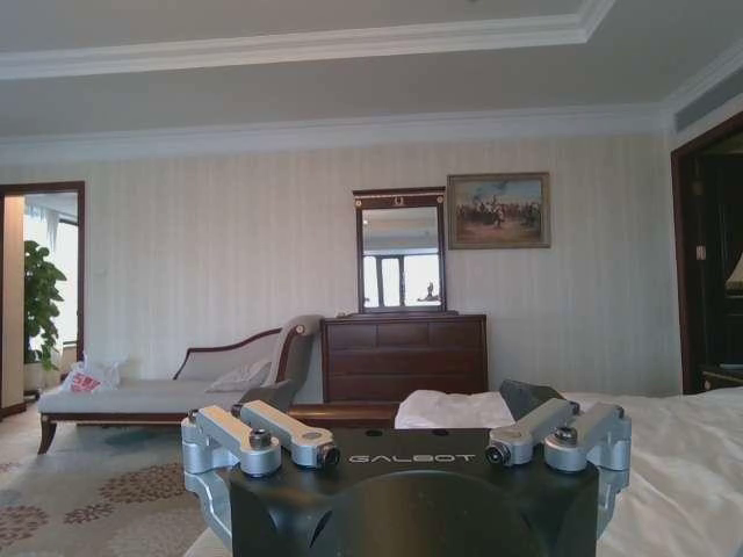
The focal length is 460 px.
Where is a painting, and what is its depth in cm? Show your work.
Pixel: (496, 209)
Edge pixels: (448, 212), (548, 210)
Apparent size = sqrt((548 - 448)^2 + (212 - 210)^2) = 100 px
Physical size: about 77.1 cm
Distance = focal length * physical size / apparent size = 460 * 77.1 / 100 = 354.7 cm
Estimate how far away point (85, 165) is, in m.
3.700
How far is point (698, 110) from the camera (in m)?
3.127
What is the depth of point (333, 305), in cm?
358.1
